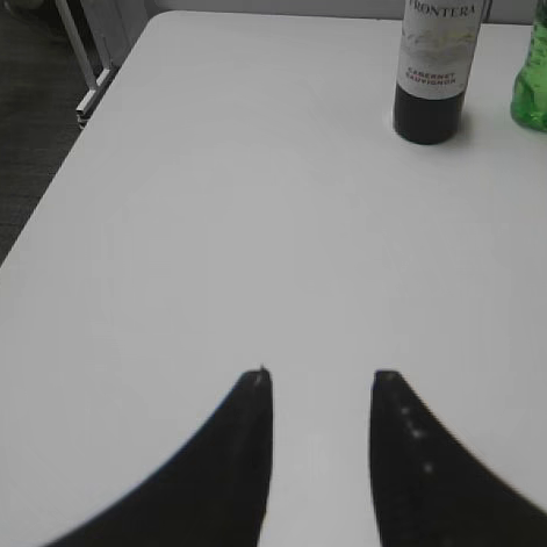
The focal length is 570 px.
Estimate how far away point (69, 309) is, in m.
0.423
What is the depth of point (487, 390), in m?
0.365
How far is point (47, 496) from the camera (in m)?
0.336
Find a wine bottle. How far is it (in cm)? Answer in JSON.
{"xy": [440, 31], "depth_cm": 42.6}
